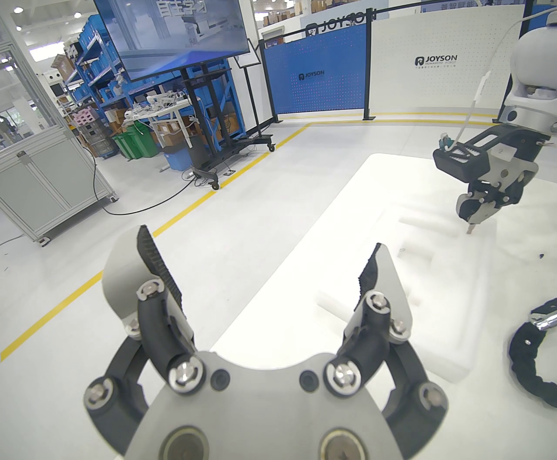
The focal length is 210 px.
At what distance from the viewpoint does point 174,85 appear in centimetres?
317.6

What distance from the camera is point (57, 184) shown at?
2051mm

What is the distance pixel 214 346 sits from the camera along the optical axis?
32.4 centimetres

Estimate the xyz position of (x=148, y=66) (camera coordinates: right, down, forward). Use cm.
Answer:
(-92.4, -131.2, 153.5)

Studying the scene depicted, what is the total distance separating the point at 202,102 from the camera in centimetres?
235.7

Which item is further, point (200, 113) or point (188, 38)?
point (200, 113)

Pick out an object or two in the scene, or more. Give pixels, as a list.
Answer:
- chain lock (532, 348)

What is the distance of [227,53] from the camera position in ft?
6.697

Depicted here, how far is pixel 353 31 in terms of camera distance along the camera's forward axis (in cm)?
229.0

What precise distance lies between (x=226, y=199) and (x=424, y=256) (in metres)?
1.752

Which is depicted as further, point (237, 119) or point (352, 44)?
point (237, 119)

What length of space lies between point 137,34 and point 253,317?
7.096ft

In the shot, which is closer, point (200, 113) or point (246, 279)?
point (246, 279)

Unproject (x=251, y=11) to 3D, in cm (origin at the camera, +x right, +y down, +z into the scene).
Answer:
(-20.8, -309.0, 268.8)

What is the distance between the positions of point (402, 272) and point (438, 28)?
3.063 meters

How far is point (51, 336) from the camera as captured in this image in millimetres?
1142

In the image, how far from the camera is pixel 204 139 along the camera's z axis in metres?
2.507

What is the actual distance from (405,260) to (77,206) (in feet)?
10.078
